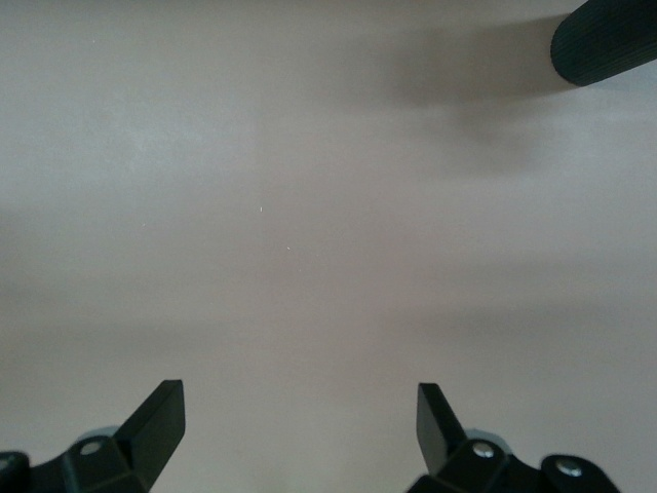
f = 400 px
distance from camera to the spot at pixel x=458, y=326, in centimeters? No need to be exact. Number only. 59
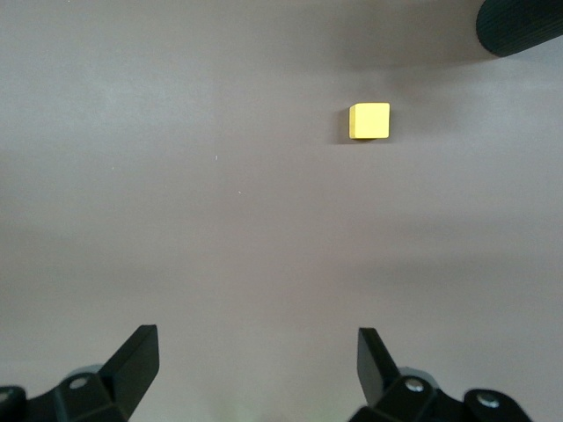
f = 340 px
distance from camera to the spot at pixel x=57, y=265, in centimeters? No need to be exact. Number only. 60
